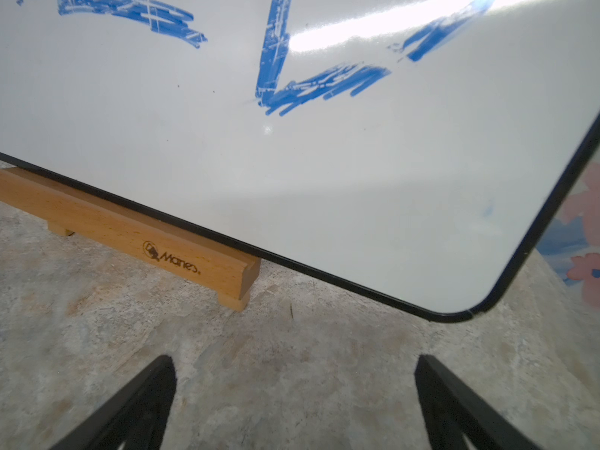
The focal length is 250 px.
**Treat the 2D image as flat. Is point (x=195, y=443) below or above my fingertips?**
Below.

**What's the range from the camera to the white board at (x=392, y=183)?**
117 mm.

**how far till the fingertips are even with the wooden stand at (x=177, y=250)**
54 mm.

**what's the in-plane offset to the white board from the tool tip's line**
Right by 42 mm; up by 52 mm.

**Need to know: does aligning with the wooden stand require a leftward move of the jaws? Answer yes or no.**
Yes.

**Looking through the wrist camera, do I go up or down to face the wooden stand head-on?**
Up.

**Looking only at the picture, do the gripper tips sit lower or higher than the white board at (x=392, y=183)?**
Lower.

